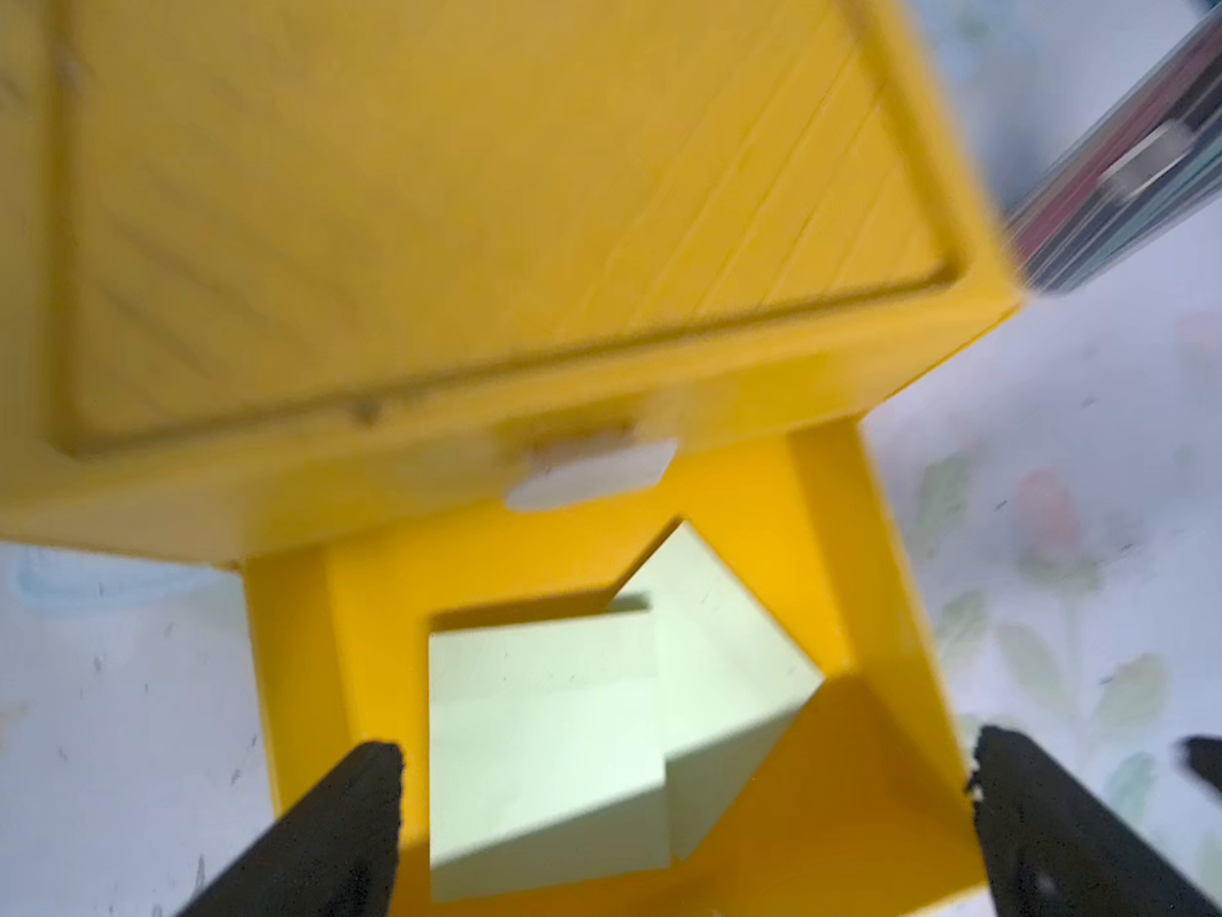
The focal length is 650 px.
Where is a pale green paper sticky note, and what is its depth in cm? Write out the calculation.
Location: (549, 809)
Edges: (430, 762), (661, 747)
Size in pixels = √((661 − 430)² + (762 − 747)²) = 231 px
Physical size ≈ 7.4 cm
Depth = focal length × physical size / size in pixels = 650 × 7.4 / 231 = 20.8 cm
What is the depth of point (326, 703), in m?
0.208
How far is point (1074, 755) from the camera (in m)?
0.330
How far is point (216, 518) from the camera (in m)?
0.119
